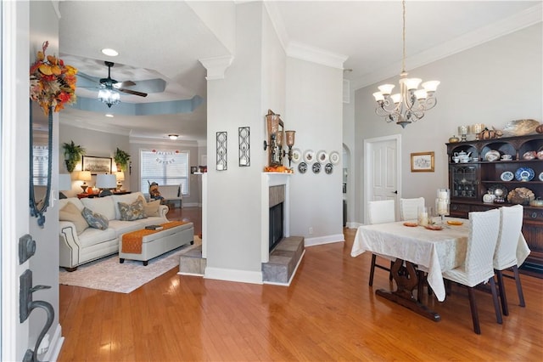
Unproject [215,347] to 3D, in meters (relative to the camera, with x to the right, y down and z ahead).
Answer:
(-0.43, 1.27, 2.15)

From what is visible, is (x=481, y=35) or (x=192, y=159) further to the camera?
(x=192, y=159)

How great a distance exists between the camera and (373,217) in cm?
346

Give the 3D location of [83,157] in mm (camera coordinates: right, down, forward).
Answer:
(-5285, -656, 7953)

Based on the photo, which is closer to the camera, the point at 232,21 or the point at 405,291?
the point at 405,291

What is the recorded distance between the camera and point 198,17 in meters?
2.62

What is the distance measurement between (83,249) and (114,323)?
76.2 inches

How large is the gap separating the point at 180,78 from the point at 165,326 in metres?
3.36

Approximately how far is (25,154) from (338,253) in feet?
14.4

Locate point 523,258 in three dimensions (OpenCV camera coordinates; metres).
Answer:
(2.64, 0.81, 2.95)

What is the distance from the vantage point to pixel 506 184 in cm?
422

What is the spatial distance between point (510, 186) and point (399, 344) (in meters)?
3.47

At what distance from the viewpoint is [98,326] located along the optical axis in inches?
96.6

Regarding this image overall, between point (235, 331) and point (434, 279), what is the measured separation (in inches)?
67.5

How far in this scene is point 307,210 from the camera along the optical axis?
526cm

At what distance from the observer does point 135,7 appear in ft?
7.93

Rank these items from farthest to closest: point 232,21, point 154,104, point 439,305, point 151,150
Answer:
point 151,150, point 154,104, point 232,21, point 439,305

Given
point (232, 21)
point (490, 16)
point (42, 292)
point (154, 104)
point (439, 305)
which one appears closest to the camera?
point (42, 292)

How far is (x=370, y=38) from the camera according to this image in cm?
480

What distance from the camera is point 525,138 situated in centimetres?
385

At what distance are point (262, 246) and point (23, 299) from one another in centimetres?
259

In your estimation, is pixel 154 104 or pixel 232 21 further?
pixel 154 104

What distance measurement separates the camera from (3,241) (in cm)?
91
